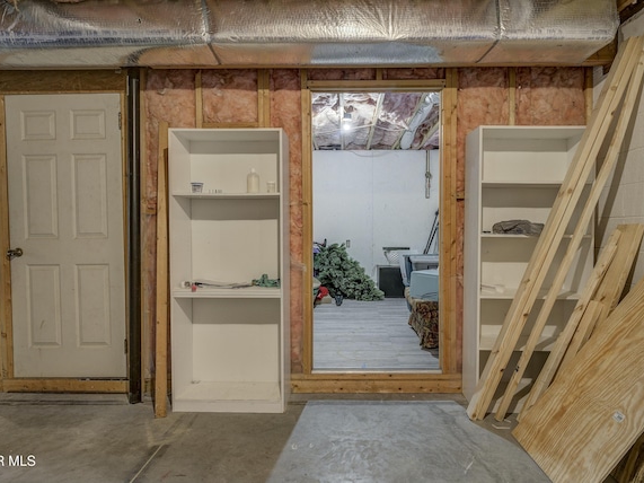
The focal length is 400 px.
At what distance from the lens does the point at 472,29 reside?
2.21 metres

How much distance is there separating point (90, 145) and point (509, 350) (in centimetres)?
300

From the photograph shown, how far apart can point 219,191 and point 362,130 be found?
3.83 m

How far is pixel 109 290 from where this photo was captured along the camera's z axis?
2.86m

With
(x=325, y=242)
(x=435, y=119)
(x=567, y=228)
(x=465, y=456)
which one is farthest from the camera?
(x=325, y=242)

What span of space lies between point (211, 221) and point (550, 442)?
2.36 metres

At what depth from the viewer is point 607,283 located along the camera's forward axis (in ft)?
7.19

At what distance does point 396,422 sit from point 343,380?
53 cm

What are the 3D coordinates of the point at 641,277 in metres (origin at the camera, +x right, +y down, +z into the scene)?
(1.77, 0.20, 2.16)

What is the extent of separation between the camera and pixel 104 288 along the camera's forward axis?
9.38ft

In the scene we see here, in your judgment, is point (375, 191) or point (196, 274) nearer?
point (196, 274)

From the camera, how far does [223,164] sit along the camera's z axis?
2.80m

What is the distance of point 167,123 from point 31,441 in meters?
1.96

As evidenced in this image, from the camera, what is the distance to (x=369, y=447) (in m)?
2.11

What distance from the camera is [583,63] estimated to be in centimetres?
250

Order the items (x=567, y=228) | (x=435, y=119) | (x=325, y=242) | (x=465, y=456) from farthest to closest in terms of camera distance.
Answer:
(x=325, y=242)
(x=435, y=119)
(x=567, y=228)
(x=465, y=456)

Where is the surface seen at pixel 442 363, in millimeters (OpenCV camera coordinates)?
(836, 845, 2755)

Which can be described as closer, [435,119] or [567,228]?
[567,228]

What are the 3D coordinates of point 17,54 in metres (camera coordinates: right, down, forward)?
(-1.79, -1.10, 2.45)

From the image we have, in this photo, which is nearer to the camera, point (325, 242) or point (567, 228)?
point (567, 228)

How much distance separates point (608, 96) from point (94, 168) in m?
3.26

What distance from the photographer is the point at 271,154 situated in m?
2.78

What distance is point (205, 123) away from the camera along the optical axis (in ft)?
9.21
